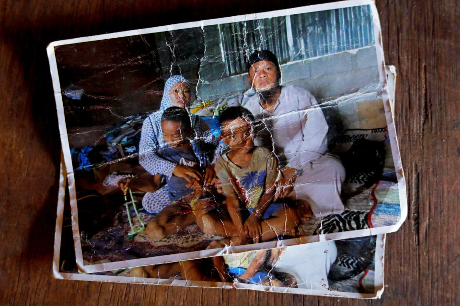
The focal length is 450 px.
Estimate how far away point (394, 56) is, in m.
0.242
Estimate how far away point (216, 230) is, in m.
0.232
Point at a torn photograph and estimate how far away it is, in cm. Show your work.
Position in the image: (247, 267)
Endpoints: (55, 255), (381, 274)
Size in pixels = sqrt((381 - 55)**2 + (274 - 255)**2) = 327 px
Physical size ~ 17.4 cm
Distance from the camera = focal length * physical size / size in pixels = 450 * 17.4 / 327 = 23.9 cm
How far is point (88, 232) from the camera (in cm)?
23.6
